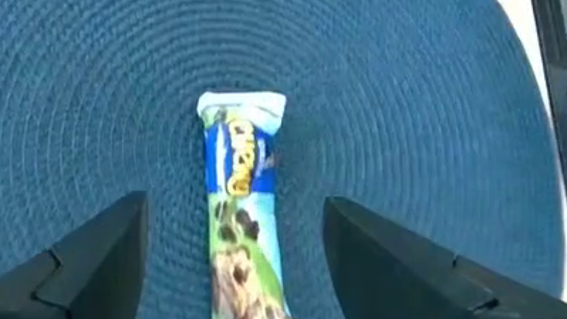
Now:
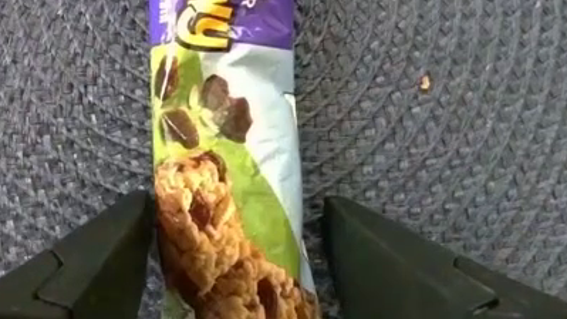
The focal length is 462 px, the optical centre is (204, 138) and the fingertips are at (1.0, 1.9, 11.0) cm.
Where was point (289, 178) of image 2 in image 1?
[277, 260]
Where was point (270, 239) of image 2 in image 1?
[271, 291]
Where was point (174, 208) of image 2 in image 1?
[225, 272]
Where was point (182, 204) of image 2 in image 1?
[229, 270]
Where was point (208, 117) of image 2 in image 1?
[240, 228]
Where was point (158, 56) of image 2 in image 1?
[217, 199]
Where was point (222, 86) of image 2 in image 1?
[246, 213]
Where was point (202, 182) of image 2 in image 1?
[239, 260]
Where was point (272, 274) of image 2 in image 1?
[272, 305]
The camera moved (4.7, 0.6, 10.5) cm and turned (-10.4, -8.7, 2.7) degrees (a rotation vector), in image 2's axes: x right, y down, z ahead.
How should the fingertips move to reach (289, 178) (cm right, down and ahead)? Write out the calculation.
In image 1: (277, 260)
Lens distortion: small
With the camera's turn undone = (277, 260) rotated by (10.4, 8.7, -2.7) degrees = (352, 171)
Shift in x = 352 - 289 = 63 px
Pixels from centre = 352 - 204 = 148 px
Depth = (focal length * move right - pixels from centre * move ahead) / shift = (462 * 4.7 - 148 * 10.5) / 63 = (2171.4 - 1554) / 63 = 617.4 / 63 = 9.8 cm
Right of the camera = (x - centre x) * depth / focal length = (289 - 204) * 9.8 / 462 = 1.8 cm
Down from the camera = (y - centre y) * depth / focal length = (178 - 138) * 9.8 / 462 = 0.8 cm
Offset = (right, down, depth) - fingertips = (1.8, 0.8, 9.8) - (1.0, 1.9, 11.0) = (0.8, -1.1, -1.2) cm
Would the fingertips close on that exact spot? maybe
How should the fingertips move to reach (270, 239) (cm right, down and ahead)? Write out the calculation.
In image 1: (271, 291)
Lens distortion: small
With the camera's turn undone = (271, 291) rotated by (10.4, 8.7, -2.7) degrees = (346, 201)
Shift in x = 346 - 270 = 76 px
Pixels from centre = 346 - 204 = 142 px
Depth = (focal length * move right - pixels from centre * move ahead) / shift = (462 * 4.7 - 142 * 10.5) / 76 = (2171.4 - 1491) / 76 = 680.4 / 76 = 9.0 cm
Right of the camera = (x - centre x) * depth / focal length = (270 - 204) * 9.0 / 462 = 1.3 cm
Down from the camera = (y - centre y) * depth / focal length = (239 - 138) * 9.0 / 462 = 2.0 cm
Offset = (right, down, depth) - fingertips = (1.3, 2.0, 9.0) - (1.0, 1.9, 11.0) = (0.3, 0.1, -2.0) cm
Would the fingertips close on that exact spot? yes
